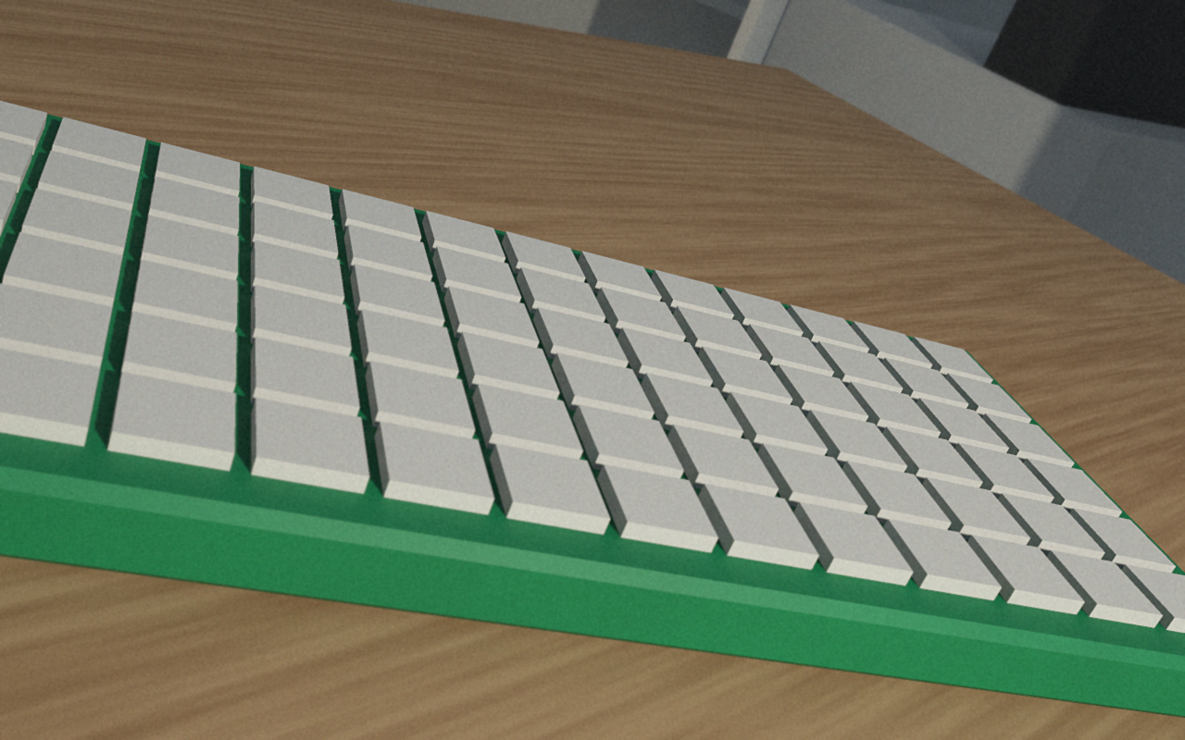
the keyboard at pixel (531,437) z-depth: 20.8 cm
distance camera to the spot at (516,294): 25.8 cm
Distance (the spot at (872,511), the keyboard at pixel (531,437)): 6.9 cm
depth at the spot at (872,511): 23.4 cm
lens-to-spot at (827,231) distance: 46.0 cm
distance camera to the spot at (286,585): 17.5 cm
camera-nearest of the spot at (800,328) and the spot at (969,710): The spot at (969,710)
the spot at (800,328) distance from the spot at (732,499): 9.8 cm
